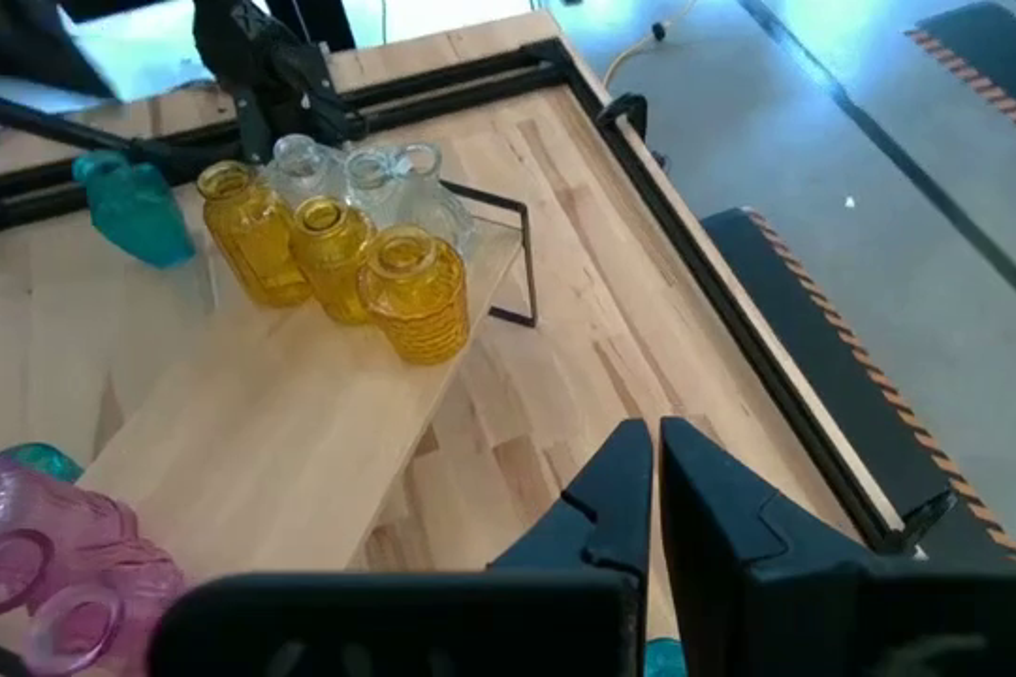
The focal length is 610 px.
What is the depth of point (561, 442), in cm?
58.5
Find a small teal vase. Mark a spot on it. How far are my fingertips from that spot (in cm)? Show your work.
Where the fingertips would meet: at (654, 444), depth: about 10.9 cm
Small teal vase: at (138, 219), depth: about 61.2 cm
Ahead = object depth - fingertip depth = 61.2 - 10.9 = 50.3 cm
Right of the fingertips: about -47.3 cm
Down from the fingertips: about -14.1 cm
Distance = sqrt(ahead^2 + right^2 + down^2) = sqrt(50.3^2 + (-47.3)^2 + (-14.1)^2) = 70.5 cm
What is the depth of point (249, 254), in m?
0.429
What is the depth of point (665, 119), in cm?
212.3
